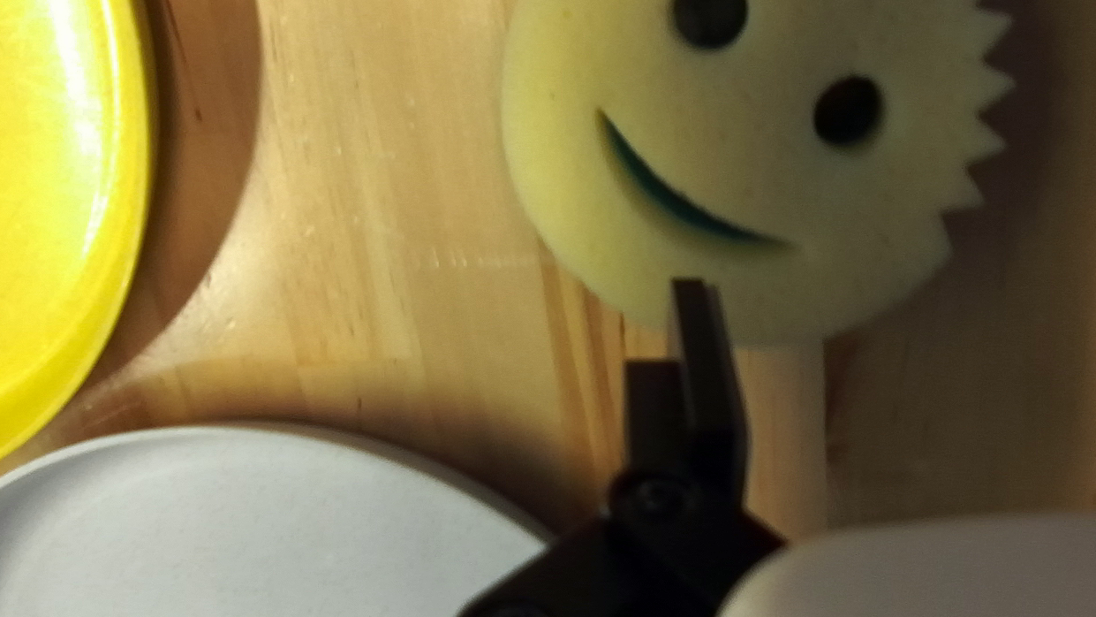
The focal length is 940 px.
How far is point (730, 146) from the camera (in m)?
0.18
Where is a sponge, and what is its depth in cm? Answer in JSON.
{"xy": [748, 126], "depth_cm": 18.3}
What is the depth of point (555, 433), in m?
0.26
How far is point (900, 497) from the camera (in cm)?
25.5
